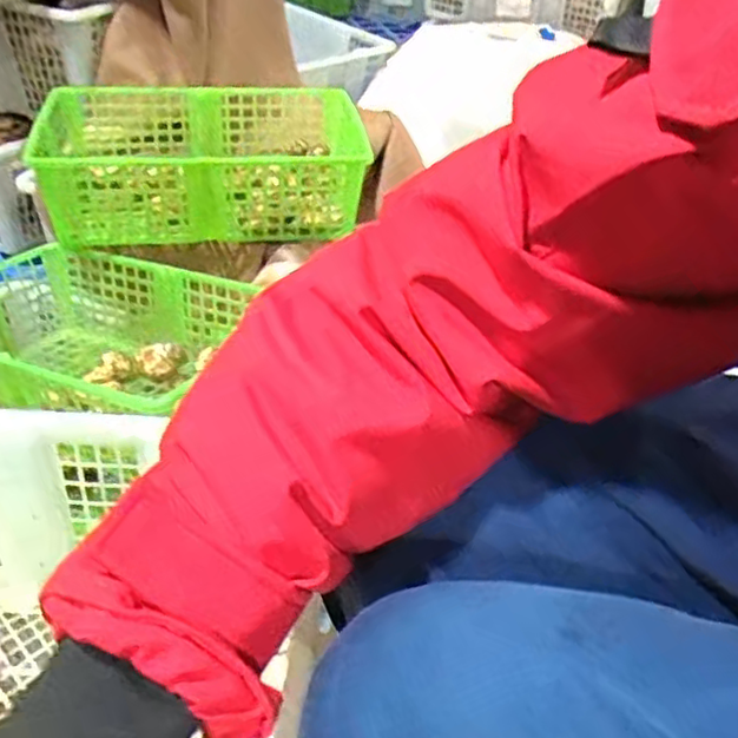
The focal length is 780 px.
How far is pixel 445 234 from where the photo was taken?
314mm

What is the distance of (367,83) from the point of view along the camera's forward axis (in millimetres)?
1411

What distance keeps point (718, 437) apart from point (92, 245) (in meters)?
0.651

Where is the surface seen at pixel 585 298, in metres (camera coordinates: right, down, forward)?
(0.082, -0.026, 0.294)

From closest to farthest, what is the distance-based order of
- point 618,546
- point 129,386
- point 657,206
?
point 657,206 < point 618,546 < point 129,386

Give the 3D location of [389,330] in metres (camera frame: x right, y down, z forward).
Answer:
(0.008, -0.016, 0.320)

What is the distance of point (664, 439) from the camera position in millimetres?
372

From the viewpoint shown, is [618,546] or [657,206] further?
[618,546]

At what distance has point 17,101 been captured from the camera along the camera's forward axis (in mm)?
1066

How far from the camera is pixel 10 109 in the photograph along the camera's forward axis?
3.545 feet

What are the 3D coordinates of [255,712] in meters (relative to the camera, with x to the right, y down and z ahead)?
(-0.042, 0.128, 0.290)

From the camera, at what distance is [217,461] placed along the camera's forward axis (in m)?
0.309

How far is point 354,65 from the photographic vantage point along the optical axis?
4.656 ft

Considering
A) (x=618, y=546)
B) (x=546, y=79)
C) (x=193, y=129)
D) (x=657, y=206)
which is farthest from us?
(x=193, y=129)

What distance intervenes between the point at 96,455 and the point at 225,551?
0.297 meters

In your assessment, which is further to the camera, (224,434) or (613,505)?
(613,505)

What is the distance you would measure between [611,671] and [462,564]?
118 mm

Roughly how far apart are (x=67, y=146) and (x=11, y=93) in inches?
9.29

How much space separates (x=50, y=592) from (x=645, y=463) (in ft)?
0.860

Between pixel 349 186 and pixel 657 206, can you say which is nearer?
pixel 657 206

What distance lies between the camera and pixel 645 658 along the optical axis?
257 mm

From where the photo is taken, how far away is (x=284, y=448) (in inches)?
12.08

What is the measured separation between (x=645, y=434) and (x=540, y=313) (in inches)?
4.36
